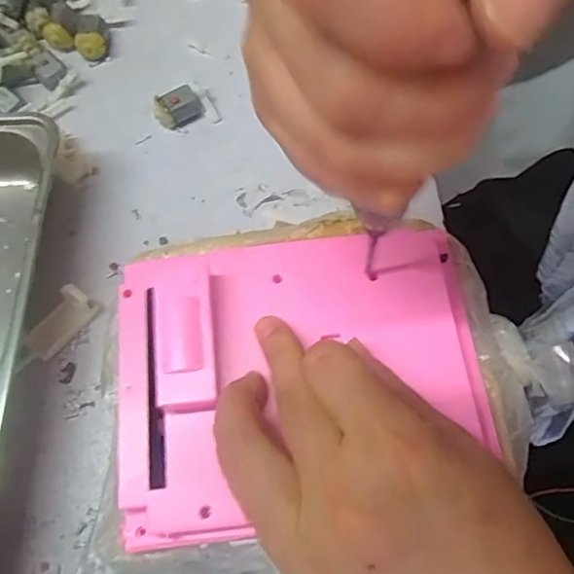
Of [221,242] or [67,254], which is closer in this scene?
[221,242]

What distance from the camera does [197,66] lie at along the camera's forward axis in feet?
1.240

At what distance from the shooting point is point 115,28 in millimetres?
394

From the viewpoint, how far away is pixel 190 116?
357 mm

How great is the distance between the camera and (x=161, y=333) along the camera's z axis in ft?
0.762

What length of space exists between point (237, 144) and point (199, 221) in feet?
0.192

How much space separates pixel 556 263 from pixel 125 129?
291 mm

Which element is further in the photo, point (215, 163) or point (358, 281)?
point (215, 163)

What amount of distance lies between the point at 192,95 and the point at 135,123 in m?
0.043

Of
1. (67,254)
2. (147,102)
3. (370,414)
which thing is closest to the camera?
(370,414)

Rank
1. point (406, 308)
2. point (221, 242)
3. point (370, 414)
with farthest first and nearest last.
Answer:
point (221, 242) > point (406, 308) > point (370, 414)

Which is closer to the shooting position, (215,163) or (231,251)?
(231,251)

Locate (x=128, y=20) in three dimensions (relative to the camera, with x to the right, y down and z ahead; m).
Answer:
(-0.114, -0.192, 0.399)

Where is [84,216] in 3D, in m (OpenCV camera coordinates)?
(-0.124, -0.043, 0.339)

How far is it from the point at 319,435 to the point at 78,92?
302 millimetres

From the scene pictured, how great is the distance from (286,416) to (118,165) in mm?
222

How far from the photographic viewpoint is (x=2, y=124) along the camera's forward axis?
316 mm

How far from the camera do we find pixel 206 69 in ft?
1.235

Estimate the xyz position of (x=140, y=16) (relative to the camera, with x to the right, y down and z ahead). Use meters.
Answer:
(-0.106, -0.196, 0.402)

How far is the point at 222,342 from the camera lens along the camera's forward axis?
244 millimetres

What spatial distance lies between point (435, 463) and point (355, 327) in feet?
0.292

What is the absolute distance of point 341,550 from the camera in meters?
0.167

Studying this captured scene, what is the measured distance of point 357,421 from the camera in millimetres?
178
